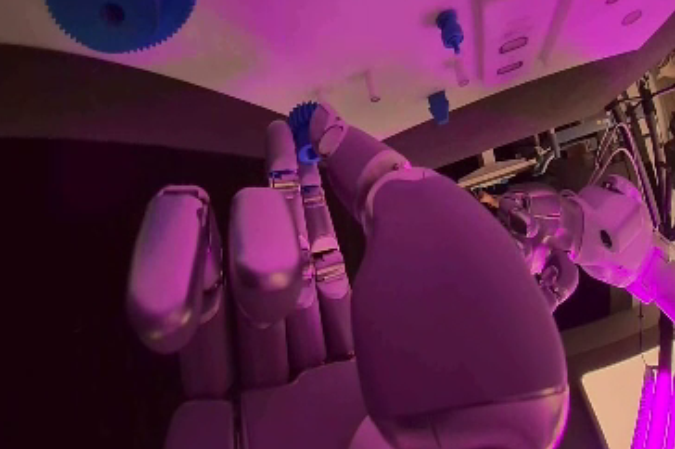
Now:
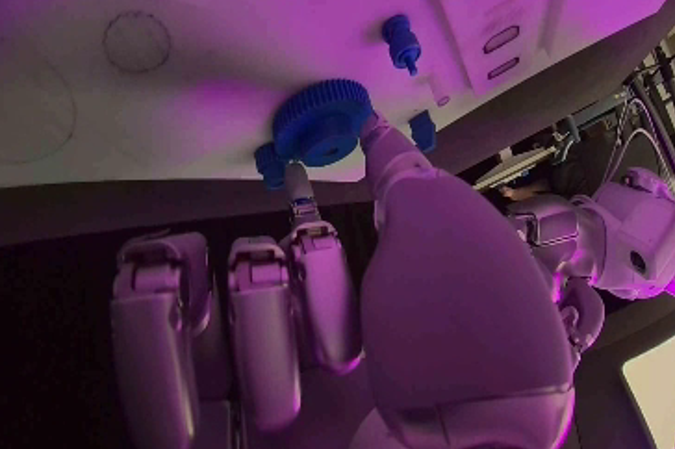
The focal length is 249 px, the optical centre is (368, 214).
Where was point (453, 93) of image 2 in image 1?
[471, 79]
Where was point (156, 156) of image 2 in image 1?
[232, 69]
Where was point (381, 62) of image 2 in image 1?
[430, 41]
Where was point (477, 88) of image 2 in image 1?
[487, 80]
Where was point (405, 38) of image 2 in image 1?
[454, 27]
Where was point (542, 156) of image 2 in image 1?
[523, 166]
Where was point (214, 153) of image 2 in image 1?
[278, 81]
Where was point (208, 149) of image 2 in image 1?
[276, 76]
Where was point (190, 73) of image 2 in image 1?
[303, 3]
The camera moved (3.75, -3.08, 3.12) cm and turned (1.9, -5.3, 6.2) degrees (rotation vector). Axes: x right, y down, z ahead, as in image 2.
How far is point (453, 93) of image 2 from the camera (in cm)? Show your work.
Match in image 1: (471, 79)
Lens distortion: too large to triangulate
Depth by eye ≈ 18.0 cm
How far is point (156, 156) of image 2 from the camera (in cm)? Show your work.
Match in image 1: (232, 69)
Lens distortion: too large to triangulate
Depth by eye ≈ 10.2 cm
